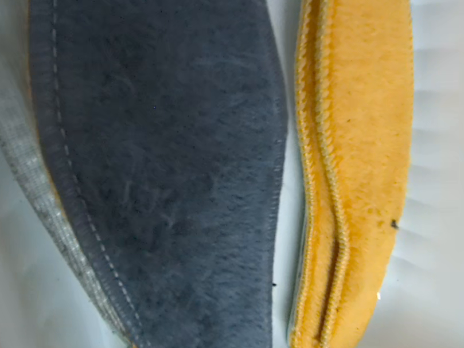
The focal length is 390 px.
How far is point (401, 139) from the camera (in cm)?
21.1
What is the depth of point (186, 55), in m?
0.11
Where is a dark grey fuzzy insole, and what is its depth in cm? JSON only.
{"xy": [152, 48], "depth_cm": 10.7}
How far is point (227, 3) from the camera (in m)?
0.12
